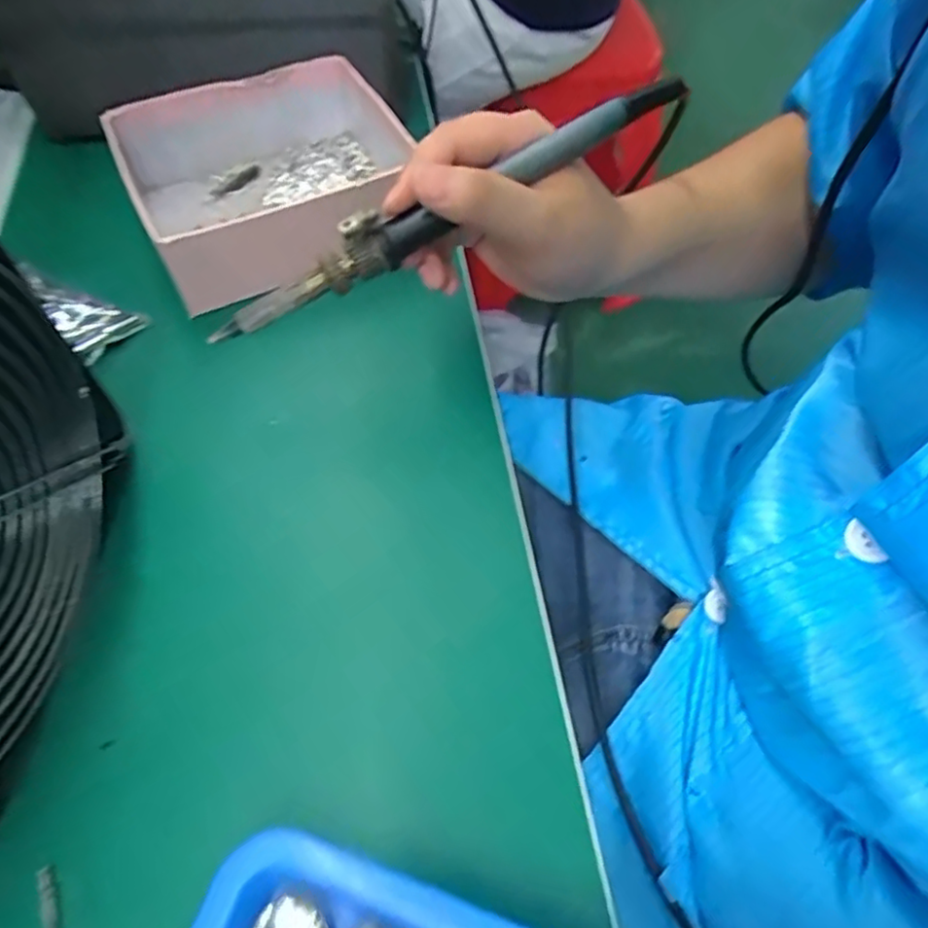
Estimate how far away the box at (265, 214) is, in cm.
41.2
